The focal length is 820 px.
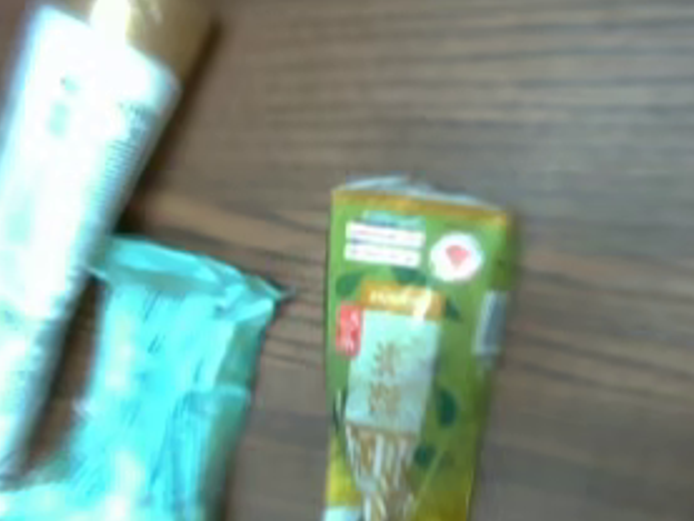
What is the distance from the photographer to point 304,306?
299 mm

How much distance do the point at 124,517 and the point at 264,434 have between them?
56mm

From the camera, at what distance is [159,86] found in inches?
10.95

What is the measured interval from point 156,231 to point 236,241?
0.032 meters

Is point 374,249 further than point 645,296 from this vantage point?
No

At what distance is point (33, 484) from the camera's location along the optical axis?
0.951ft

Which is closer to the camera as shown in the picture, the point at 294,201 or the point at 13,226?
the point at 13,226

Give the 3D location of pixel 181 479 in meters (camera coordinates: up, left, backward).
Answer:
(-0.074, 0.055, -0.278)

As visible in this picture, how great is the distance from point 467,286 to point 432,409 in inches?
1.52

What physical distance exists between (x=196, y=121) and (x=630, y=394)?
184 mm

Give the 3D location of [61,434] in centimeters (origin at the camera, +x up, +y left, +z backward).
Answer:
(-6.8, 11.0, -32.3)

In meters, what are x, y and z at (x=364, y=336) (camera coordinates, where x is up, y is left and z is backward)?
(-0.023, -0.006, -0.241)

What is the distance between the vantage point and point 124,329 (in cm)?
27.7

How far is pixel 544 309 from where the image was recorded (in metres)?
0.277

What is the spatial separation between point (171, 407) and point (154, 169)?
0.091 metres

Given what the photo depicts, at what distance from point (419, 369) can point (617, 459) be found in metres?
0.086

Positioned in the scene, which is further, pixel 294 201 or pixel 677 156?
pixel 294 201

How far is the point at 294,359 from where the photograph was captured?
0.983 feet

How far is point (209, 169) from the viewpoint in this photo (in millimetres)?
307

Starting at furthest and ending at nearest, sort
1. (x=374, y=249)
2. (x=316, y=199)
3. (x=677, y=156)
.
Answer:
(x=316, y=199) → (x=677, y=156) → (x=374, y=249)

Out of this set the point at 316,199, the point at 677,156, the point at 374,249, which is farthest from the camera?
the point at 316,199

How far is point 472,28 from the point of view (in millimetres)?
283

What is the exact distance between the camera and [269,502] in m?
0.302
